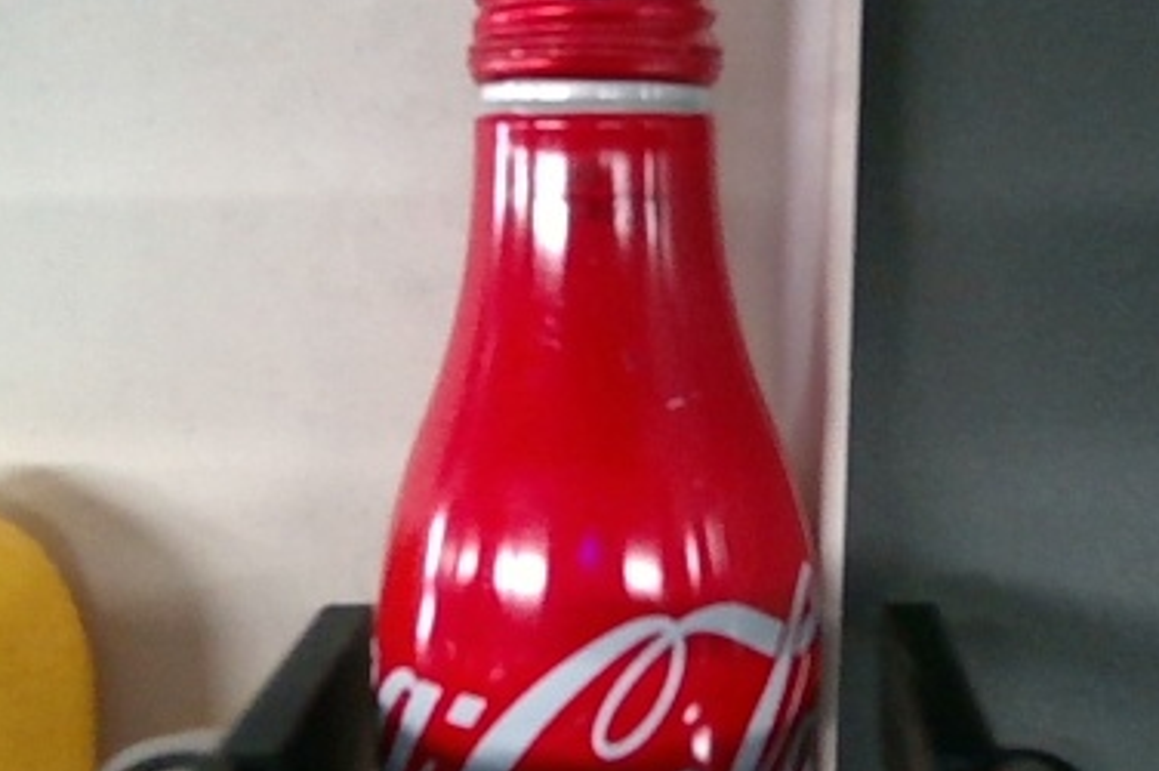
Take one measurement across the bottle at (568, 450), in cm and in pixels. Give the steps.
Real size ≈ 4.1 cm
Endpoints: (414, 450), (778, 450)
Size in the image = 778 - 414 = 364 px
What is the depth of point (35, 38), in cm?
17.0
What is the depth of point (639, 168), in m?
0.126
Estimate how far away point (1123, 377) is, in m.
0.164
